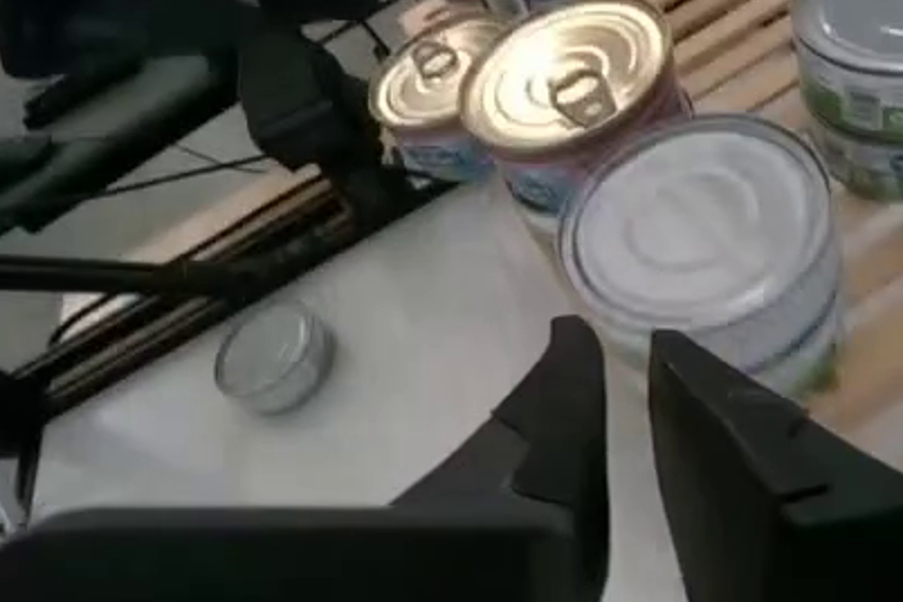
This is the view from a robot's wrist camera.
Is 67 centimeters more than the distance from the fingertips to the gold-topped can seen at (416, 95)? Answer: Yep
